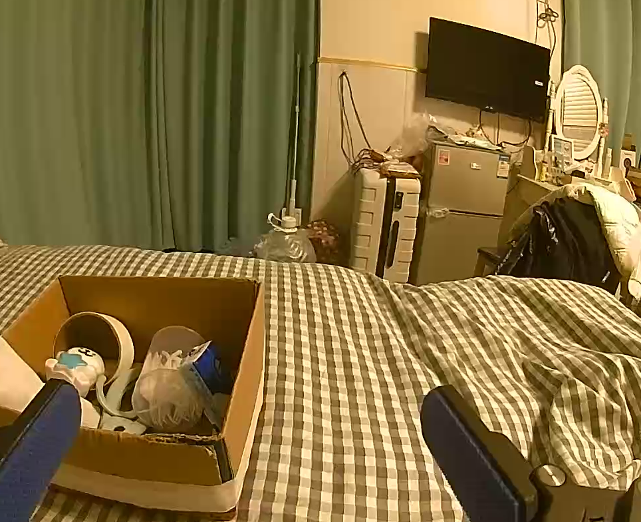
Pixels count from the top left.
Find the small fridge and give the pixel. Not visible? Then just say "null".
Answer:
x=466, y=212
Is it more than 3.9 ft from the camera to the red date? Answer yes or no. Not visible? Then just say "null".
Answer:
null
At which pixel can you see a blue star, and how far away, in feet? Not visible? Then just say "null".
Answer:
x=77, y=362, 1.0 ft
